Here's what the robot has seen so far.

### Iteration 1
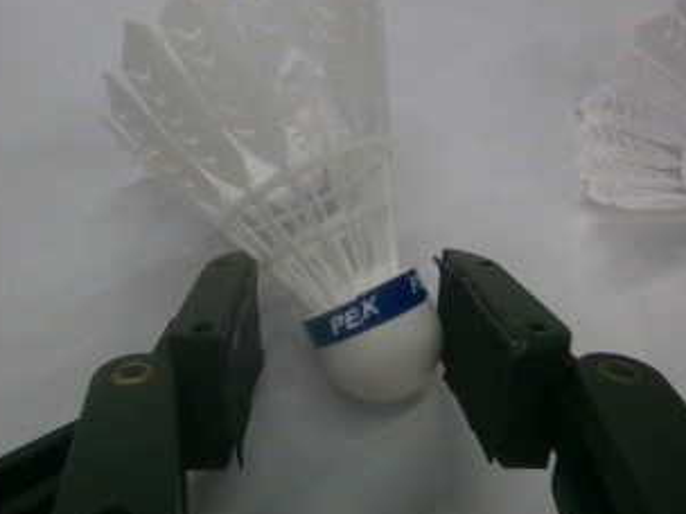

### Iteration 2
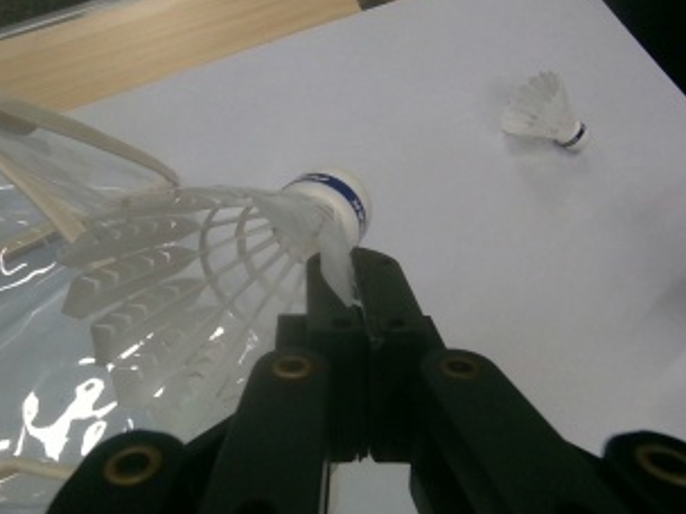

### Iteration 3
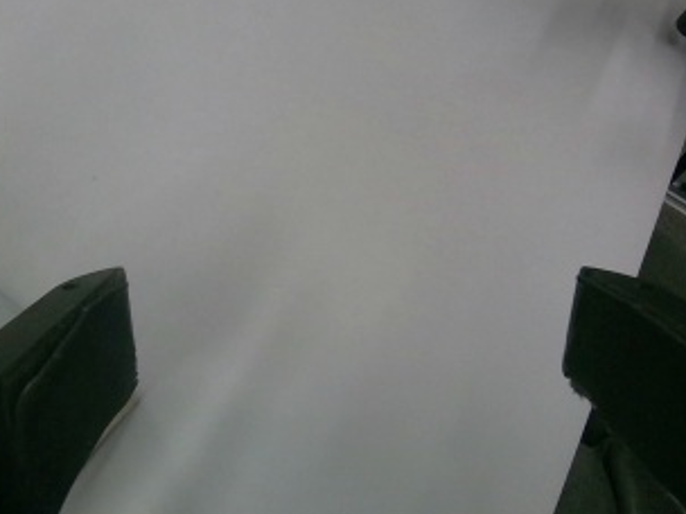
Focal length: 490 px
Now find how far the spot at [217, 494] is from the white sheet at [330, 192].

Around 14.3 cm.

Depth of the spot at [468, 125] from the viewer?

Around 28.7 cm.

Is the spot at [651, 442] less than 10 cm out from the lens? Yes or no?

Yes.

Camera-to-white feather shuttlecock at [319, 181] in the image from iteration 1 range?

Around 8.8 cm.

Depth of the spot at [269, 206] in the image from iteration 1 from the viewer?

Around 8.8 cm.

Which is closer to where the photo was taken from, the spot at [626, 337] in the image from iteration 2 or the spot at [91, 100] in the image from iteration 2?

The spot at [91, 100] in the image from iteration 2.

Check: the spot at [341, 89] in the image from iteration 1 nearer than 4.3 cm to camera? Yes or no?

No.

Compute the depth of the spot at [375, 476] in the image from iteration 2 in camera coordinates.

Around 34.9 cm.

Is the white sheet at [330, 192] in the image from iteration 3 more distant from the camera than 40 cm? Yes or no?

No.

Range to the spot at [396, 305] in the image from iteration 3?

Around 22.8 cm.

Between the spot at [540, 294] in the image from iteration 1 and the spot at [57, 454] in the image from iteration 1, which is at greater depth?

The spot at [540, 294] in the image from iteration 1.

